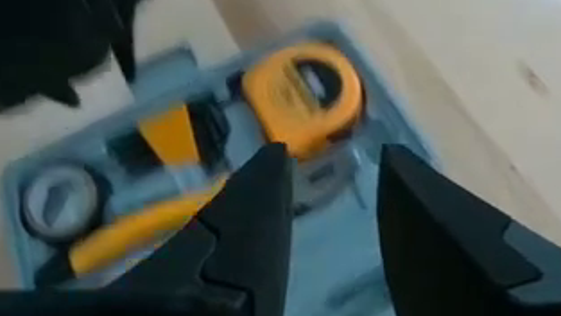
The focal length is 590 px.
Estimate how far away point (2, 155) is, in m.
0.342
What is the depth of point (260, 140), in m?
0.307
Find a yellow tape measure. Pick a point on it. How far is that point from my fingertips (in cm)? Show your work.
Where the fingertips would meet: at (355, 177), depth ≈ 10.9 cm
Yellow tape measure: at (303, 85), depth ≈ 31.5 cm
Forward = object depth - fingertip depth = 31.5 - 10.9 = 20.6 cm
Right of the fingertips ≈ -0.7 cm
Down from the fingertips ≈ -1.5 cm
Distance = √(forward² + right² + down²) = √(20.6² + (-0.7)² + (-1.5)²) = 20.7 cm
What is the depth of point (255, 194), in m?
0.083
